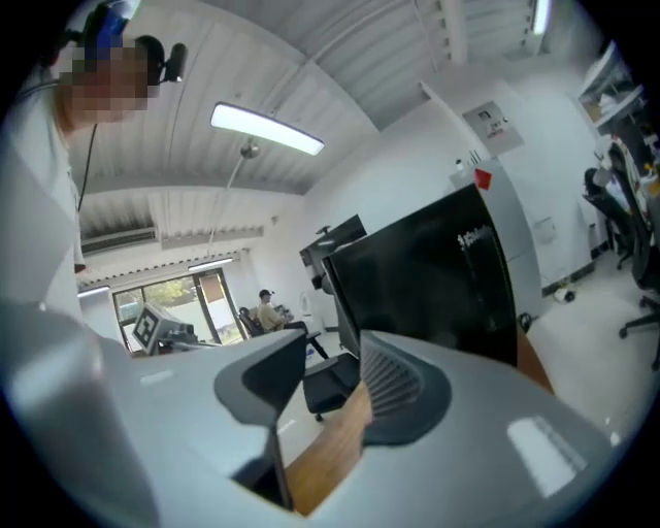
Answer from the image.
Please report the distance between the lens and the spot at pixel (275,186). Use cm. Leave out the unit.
237.9

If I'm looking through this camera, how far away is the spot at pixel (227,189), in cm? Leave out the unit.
171.2

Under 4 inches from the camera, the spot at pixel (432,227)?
No.

